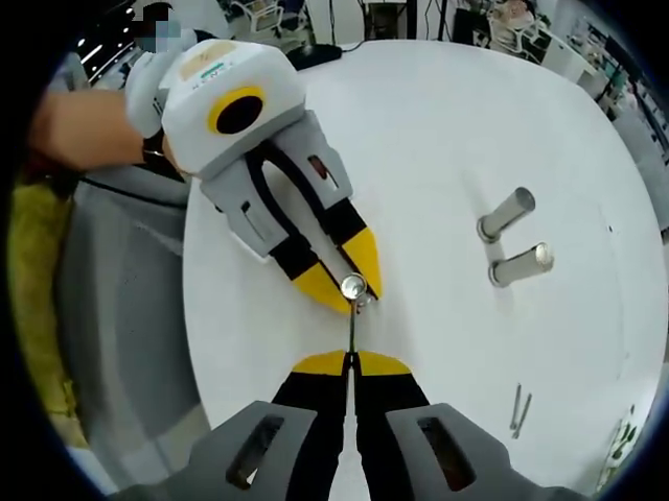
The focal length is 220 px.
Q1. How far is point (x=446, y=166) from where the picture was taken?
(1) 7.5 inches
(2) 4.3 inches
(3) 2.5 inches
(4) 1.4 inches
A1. (1) 7.5 inches

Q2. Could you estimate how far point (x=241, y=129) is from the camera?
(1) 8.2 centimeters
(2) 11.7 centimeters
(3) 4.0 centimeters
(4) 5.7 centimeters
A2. (1) 8.2 centimeters

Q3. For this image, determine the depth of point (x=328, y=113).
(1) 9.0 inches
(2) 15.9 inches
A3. (1) 9.0 inches

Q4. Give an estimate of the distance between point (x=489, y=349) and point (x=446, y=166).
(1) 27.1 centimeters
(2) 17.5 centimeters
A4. (2) 17.5 centimeters

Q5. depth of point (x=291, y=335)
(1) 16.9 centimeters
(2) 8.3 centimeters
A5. (1) 16.9 centimeters

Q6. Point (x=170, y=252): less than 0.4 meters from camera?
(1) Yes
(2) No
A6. (1) Yes

